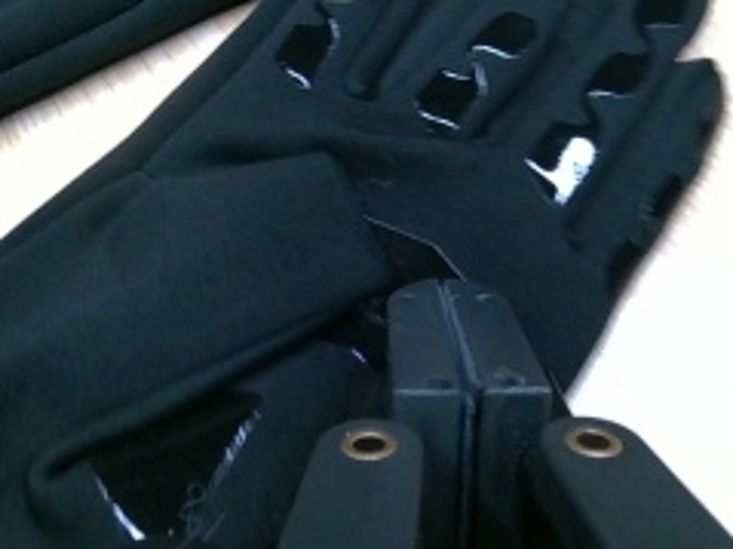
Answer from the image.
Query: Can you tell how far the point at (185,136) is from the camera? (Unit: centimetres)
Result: 13.3 centimetres
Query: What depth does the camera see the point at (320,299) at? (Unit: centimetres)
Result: 10.7 centimetres
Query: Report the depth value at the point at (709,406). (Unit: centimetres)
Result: 12.1 centimetres
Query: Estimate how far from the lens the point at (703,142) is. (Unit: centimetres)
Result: 14.1 centimetres
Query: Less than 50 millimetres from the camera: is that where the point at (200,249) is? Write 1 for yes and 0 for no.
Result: 0
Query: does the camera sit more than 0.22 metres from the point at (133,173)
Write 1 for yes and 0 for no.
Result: 0
